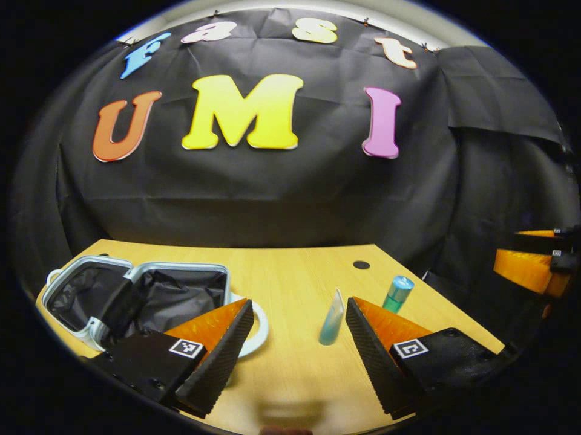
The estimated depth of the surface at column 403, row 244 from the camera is 662mm.
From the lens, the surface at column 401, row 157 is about 551mm away.
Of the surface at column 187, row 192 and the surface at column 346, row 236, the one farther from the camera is the surface at column 346, row 236.
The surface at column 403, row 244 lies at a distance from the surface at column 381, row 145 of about 442mm.
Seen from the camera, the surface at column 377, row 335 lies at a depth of 77mm.
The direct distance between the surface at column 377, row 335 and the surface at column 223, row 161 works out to 539mm.
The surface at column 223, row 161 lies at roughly 493mm from the camera.
